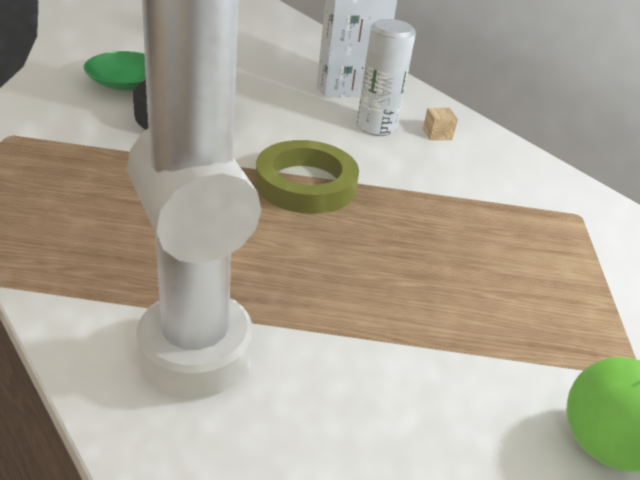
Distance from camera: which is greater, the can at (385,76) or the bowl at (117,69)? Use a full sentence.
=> Measured from the camera, the farther of the can at (385,76) and the bowl at (117,69) is the bowl.
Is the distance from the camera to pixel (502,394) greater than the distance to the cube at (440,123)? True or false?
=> false
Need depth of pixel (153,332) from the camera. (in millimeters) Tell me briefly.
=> The camera is separated from pixel (153,332) by 487 mm.
